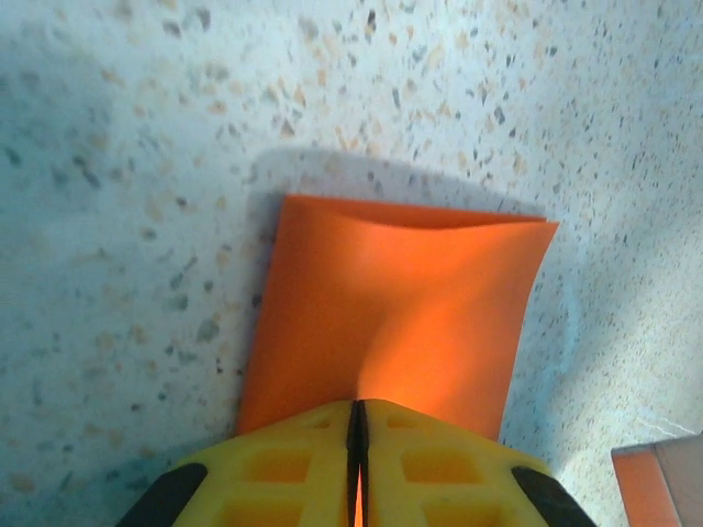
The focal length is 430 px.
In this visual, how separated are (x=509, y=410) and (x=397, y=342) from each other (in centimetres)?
7.4

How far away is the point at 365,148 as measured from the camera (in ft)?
0.263

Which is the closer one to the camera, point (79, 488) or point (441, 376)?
point (79, 488)

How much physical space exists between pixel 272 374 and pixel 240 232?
2.6 centimetres

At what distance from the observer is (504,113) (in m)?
0.106

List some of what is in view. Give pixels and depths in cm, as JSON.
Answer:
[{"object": "table", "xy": [133, 165], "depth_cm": 5.6}]

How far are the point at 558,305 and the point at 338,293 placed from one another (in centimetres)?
10.5

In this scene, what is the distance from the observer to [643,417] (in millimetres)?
273

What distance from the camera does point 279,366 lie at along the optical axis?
7.5 centimetres

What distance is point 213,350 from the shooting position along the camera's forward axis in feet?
0.229

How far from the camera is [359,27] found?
0.242 feet

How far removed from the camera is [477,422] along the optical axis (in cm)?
13.0

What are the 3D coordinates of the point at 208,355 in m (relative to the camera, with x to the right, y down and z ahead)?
(-0.023, 0.015, 0.069)

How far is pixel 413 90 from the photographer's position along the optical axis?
0.278 feet

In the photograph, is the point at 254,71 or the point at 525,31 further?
the point at 525,31

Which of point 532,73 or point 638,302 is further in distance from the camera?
point 638,302

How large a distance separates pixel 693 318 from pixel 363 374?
1.069 feet

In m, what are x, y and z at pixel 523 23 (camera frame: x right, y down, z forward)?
(0.042, -0.058, 0.103)
